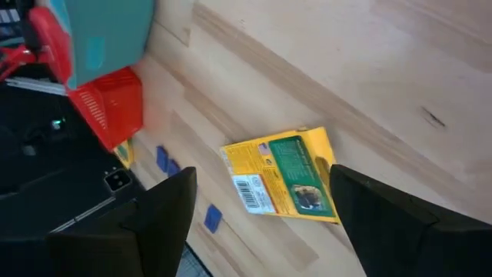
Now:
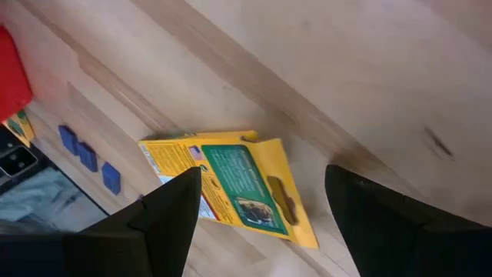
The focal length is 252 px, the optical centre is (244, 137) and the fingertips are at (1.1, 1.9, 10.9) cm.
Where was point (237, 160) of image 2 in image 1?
[293, 149]
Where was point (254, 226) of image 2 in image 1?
[307, 213]
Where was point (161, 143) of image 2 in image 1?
[238, 145]
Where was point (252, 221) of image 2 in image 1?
[305, 208]
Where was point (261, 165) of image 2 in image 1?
[311, 150]
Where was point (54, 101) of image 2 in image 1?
[157, 127]
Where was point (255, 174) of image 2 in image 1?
[307, 160]
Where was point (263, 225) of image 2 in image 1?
[314, 211]
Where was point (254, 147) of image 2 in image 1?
[306, 135]
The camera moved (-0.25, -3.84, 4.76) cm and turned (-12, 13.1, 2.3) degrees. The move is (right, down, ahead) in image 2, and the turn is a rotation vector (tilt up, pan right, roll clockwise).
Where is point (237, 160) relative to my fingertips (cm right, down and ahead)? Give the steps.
Match in image 1: (293, 149)
Lens distortion: small
With the camera's turn undone = (293, 149) rotated by (12, -13.1, -2.3) degrees = (234, 95)
Shift in y = 95 − 160 = -65 px
Pixels from centre = 95 − 137 = -42 px
Depth = (focal length × move down − pixels from centre × move ahead) / shift = (252 × (-3.84) − (-42) × 4.76) / (-65) = (-967.68 − (-199.92)) / (-65) = -767.76 / (-65) = 11.8 cm
Right of the camera = (x − centre x) × depth / focal length = (237 − 244) × 11.8 / 252 = -0.3 cm
Down from the camera = (y − centre y) × depth / focal length = (160 − 137) × 11.8 / 252 = 1.1 cm
Offset = (right, down, depth) − fingertips = (-0.3, 1.1, 11.8) − (1.1, 1.9, 10.9) = (-1.4, -0.8, 0.9) cm
Between the fingers? maybe
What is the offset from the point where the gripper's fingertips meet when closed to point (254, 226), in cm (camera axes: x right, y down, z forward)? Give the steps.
Match in image 1: (307, 213)
Lens distortion: small
With the camera's turn undone = (307, 213) rotated by (12, -13.1, -2.3) degrees = (248, 155)
Shift in y = 155 − 226 = -71 px
Pixels from centre = 155 − 137 = 18 px
Depth = (focal length × move down − pixels from centre × move ahead) / shift = (252 × (-3.84) − 18 × 4.76) / (-71) = (-967.68 − 85.68) / (-71) = -1053.36 / (-71) = 14.8 cm
Right of the camera = (x − centre x) × depth / focal length = (254 − 244) × 14.8 / 252 = 0.6 cm
Down from the camera = (y − centre y) × depth / focal length = (226 − 137) × 14.8 / 252 = 5.2 cm
Offset = (right, down, depth) − fingertips = (0.6, 5.2, 14.8) − (1.1, 1.9, 10.9) = (-0.5, 3.3, 3.9) cm
Between the fingers? no
